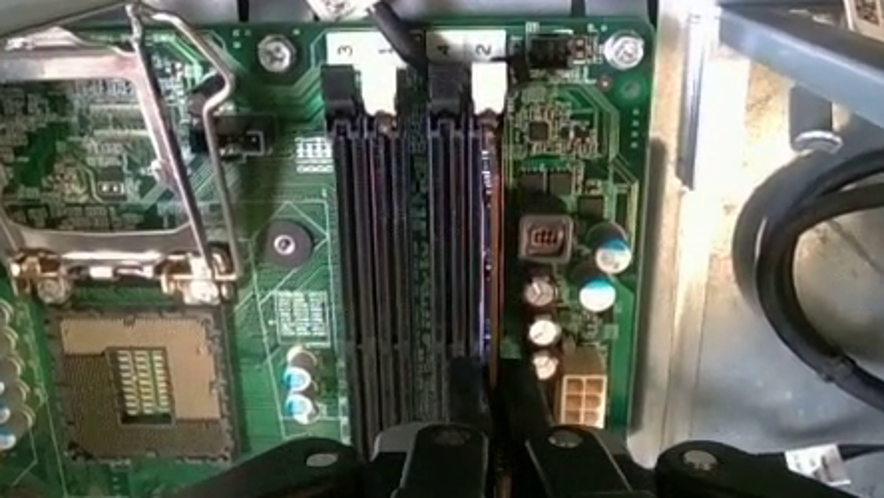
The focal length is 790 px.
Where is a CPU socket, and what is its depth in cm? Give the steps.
Position in the image: (138, 387)
Edge pixels: (62, 385), (225, 385)
Size in pixels = 225 - 62 = 163 px
Actual size ~ 4.0 cm
Distance = focal length * actual size / size in pixels = 790 * 4.0 / 163 = 19.4 cm
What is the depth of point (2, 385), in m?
0.184
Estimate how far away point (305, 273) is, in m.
0.181
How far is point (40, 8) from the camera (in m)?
0.097
